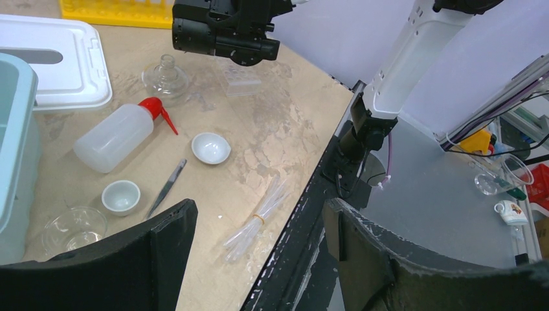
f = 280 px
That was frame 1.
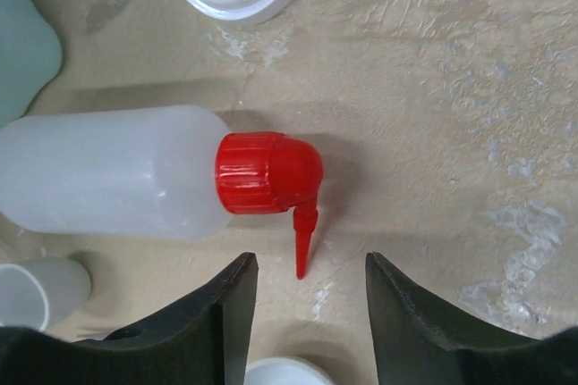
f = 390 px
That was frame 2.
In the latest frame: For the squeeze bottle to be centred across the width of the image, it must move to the right.
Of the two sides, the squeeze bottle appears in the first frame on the left.
